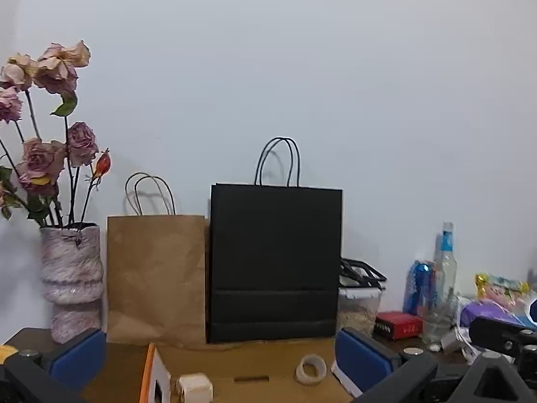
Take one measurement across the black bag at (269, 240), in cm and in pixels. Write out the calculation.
Actual size ~ 25.3 cm
Opposite edges: (210, 239), (340, 242)
Size in the image = sqrt((340 - 210)**2 + (242 - 239)**2) = 130 px
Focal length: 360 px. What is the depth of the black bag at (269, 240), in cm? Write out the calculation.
Depth = focal length * actual size / size in the image = 360 * 25.3 / 130 = 70.1 cm
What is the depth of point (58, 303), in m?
0.643
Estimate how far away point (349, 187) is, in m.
0.784
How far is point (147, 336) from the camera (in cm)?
70.0
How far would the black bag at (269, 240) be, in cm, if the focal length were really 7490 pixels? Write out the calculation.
Depth = focal length * actual size / size in the image = 7490 * 25.3 / 130 = 1457.7 cm
